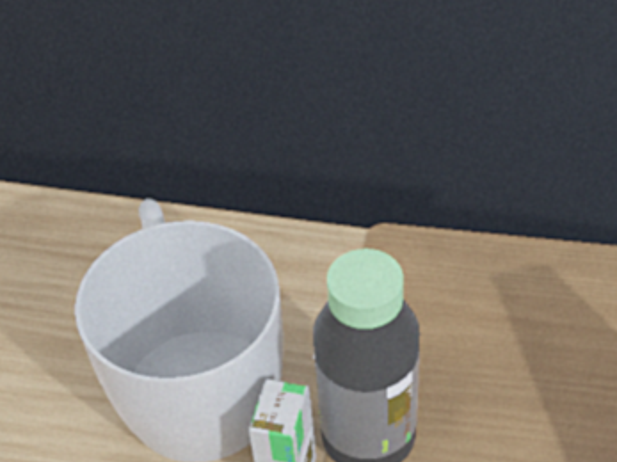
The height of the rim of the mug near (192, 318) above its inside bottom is 75 mm.
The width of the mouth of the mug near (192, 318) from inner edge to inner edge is 84 mm.
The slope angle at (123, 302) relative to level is 87°.
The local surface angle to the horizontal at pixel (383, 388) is 90°.
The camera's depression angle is 49°.
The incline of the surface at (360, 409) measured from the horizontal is 90°.
